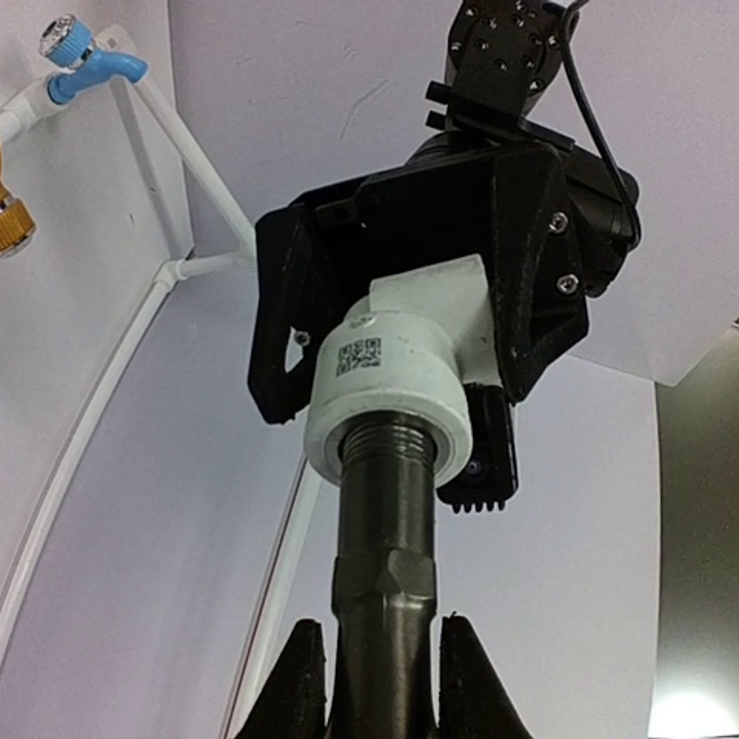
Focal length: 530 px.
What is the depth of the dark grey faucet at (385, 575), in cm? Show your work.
True size ≈ 1.9 cm
Edges: (333, 575), (435, 576)
Size in pixels = √((435 - 333)² + (576 - 575)²) = 102 px
Depth = focal length · true size / size in pixels = 530 · 1.9 / 102 = 9.9 cm
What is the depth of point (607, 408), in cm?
92.2
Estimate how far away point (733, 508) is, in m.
0.885
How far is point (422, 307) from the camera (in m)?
0.132
